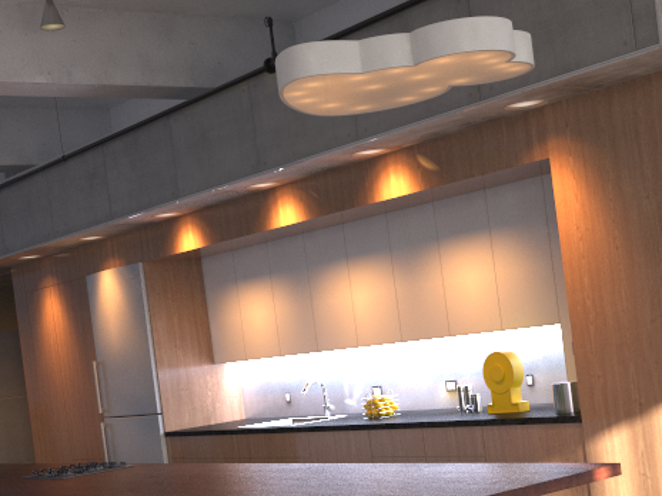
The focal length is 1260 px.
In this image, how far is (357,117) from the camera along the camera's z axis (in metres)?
7.29

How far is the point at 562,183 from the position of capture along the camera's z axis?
6728 millimetres

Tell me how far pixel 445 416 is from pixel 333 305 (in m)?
1.67

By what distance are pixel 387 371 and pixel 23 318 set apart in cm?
453

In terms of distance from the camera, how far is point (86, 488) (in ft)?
23.1

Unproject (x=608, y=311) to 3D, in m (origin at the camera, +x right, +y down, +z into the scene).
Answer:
(1.44, 0.33, 6.52)

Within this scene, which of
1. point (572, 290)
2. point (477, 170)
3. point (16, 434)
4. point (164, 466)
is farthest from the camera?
point (16, 434)

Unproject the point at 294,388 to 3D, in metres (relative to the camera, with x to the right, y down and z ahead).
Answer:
(-0.29, 1.13, 10.10)

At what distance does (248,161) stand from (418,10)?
5.93 feet

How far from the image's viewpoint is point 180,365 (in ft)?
34.1

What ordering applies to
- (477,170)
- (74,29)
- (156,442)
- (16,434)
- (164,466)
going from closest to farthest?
(477,170)
(164,466)
(74,29)
(156,442)
(16,434)

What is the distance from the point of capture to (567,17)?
19.8 ft

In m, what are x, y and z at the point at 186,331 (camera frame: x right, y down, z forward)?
(-1.20, 0.69, 10.46)

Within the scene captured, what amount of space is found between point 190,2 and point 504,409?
3431mm

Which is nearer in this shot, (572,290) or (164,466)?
(572,290)

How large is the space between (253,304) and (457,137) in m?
3.22

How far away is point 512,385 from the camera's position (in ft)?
24.8

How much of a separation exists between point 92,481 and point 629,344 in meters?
3.25

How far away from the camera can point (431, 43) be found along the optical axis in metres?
5.00

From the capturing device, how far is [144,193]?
30.3ft

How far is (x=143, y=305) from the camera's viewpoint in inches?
405

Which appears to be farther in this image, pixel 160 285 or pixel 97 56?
pixel 160 285
